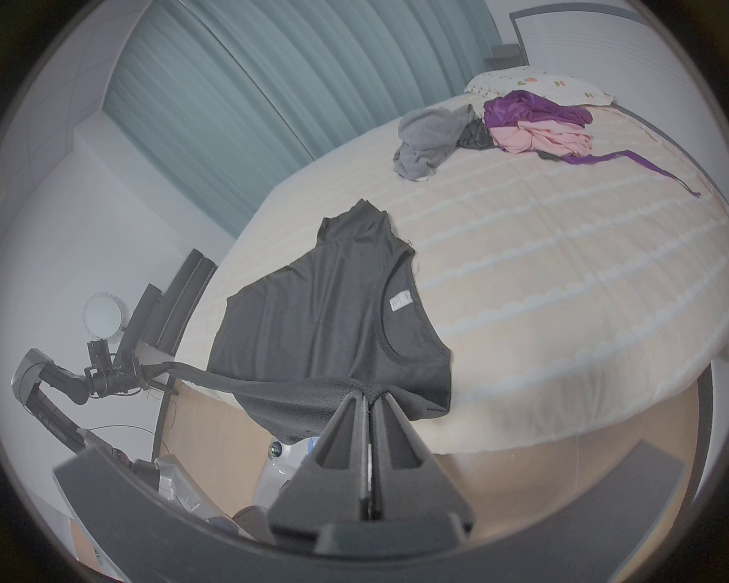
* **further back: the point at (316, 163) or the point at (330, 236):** The point at (316, 163)
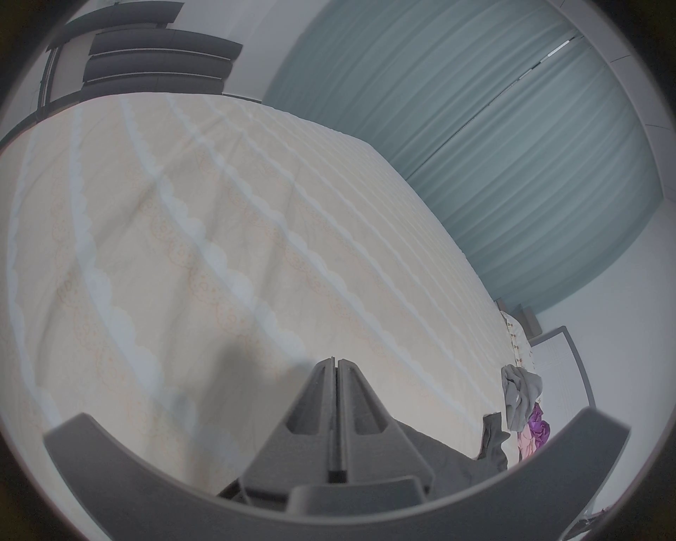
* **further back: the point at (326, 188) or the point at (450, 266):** The point at (450, 266)
